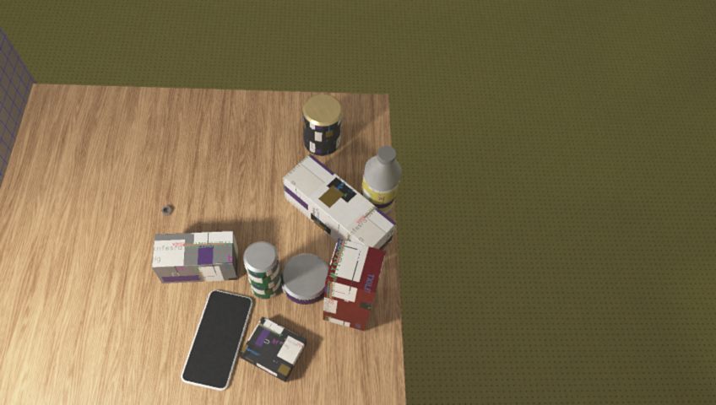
What distance separates the spot at pixel x=27, y=294 from the camera? Measure in cm. No need to be exact. 99
Compared with the spot at pixel x=492, y=298, is the spot at pixel x=164, y=250 closer to the camera? Yes or no? yes
What's the camera depth reading for the can at x=322, y=124? Measure in cm. No need to be exact. 106
Which is further into the scene, the box at x=195, y=256 or the spot at pixel x=57, y=65? spot at pixel x=57, y=65
Find the depth of the spot at pixel x=212, y=388. Measure in cm. No need to be exact. 93
What's the depth to the spot at pixel x=192, y=245? Measure in cm. No need to be exact. 97
How far is the spot at pixel x=242, y=326 from where the picture was taken? Measure in cm. No need to be exact. 98
